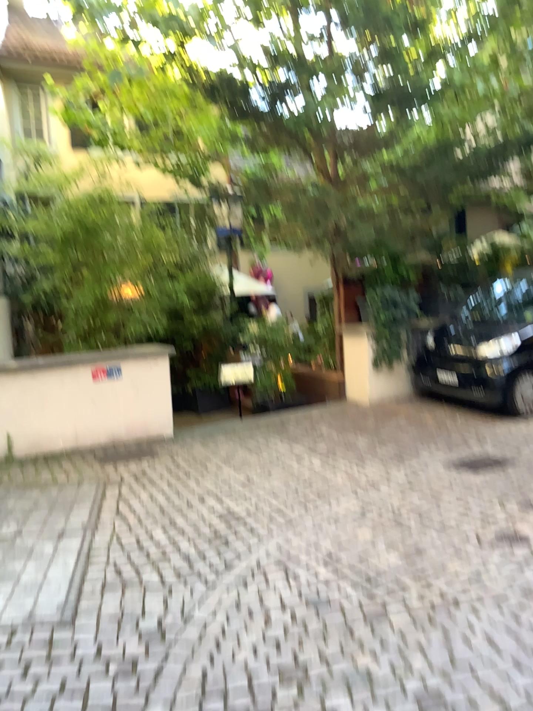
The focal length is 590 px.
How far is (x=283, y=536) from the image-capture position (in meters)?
3.49

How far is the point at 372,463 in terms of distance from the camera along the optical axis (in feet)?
15.4

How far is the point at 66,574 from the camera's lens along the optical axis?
3.09 metres

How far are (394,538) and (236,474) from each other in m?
1.53

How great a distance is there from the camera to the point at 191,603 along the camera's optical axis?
2818 millimetres

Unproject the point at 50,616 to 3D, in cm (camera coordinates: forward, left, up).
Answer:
(269, 98, -122)

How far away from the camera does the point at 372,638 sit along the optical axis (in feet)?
7.99

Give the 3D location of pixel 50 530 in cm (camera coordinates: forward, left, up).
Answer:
(367, 133, -113)

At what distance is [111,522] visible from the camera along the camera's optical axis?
12.3ft

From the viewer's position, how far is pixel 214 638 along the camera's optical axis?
2.50 metres

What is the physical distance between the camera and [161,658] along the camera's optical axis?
2369 mm

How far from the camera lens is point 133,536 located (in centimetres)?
356

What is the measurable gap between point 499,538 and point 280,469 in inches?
70.2

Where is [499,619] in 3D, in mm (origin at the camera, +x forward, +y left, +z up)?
(2596, -1026, -1189)

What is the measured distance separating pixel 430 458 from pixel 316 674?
110 inches
